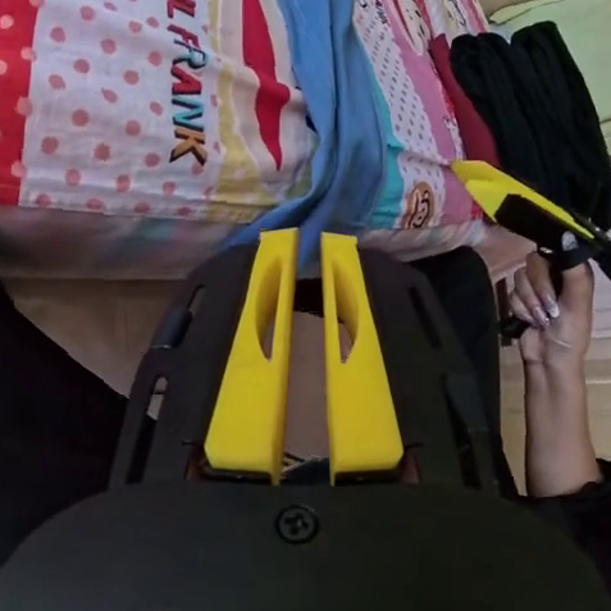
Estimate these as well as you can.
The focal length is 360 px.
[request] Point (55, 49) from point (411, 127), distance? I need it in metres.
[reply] 0.380 m
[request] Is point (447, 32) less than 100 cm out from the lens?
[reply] yes
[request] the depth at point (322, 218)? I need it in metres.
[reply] 0.276 m.
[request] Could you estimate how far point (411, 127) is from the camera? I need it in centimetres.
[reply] 38.9 cm from the camera.
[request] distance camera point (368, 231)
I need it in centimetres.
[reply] It's roughly 36.6 cm from the lens.
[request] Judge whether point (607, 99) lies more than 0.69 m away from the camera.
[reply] yes
